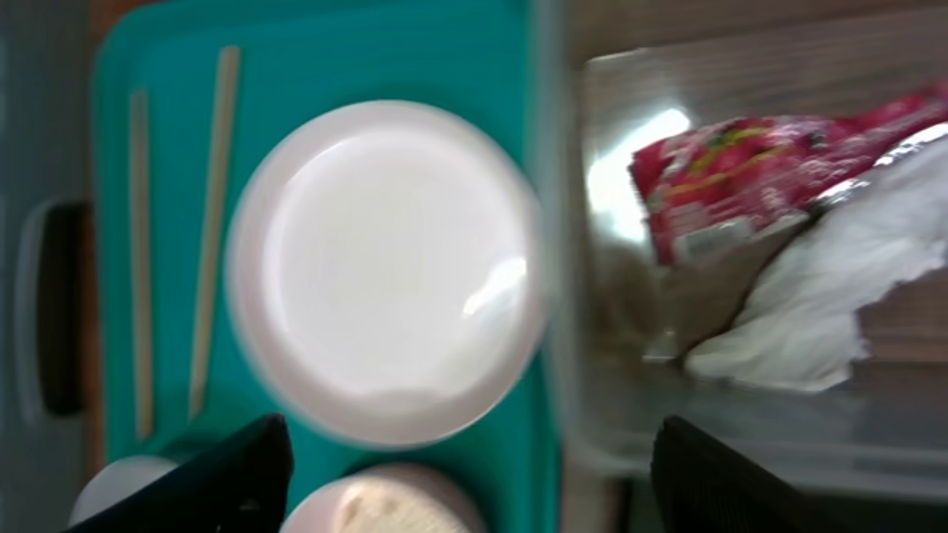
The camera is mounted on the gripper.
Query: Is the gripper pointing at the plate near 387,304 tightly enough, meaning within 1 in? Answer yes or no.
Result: No
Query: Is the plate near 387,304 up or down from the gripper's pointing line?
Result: down
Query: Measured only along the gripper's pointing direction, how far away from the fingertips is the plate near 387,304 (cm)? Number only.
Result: 16.5
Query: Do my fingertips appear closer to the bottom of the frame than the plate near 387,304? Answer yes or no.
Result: Yes
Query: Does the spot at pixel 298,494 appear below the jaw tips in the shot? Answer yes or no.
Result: Yes
